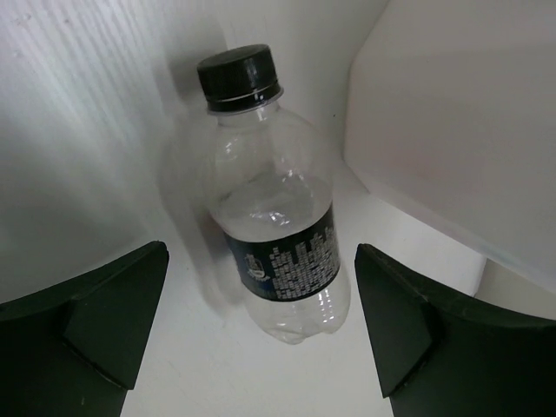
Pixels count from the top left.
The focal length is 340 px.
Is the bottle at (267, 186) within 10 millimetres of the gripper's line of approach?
no
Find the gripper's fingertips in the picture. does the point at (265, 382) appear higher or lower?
lower
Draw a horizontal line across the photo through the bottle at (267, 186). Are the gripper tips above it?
no
